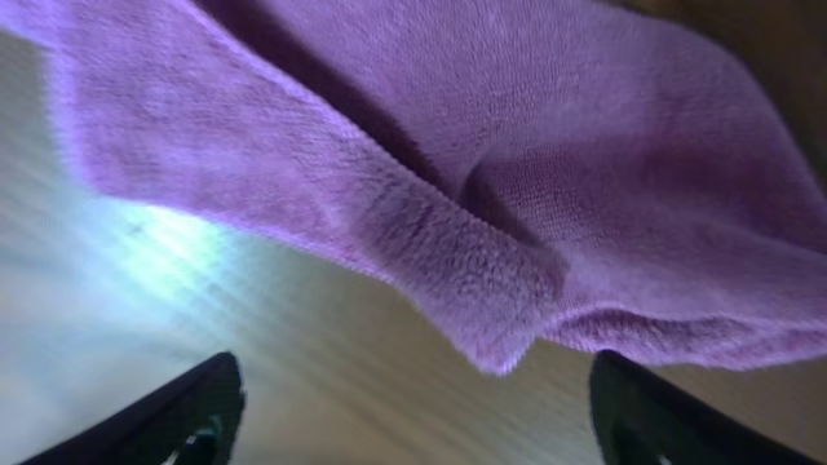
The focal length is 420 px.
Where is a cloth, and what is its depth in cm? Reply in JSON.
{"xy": [523, 154], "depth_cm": 14.5}
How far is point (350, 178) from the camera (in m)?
0.140
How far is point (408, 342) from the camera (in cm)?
17.4
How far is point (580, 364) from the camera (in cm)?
18.0
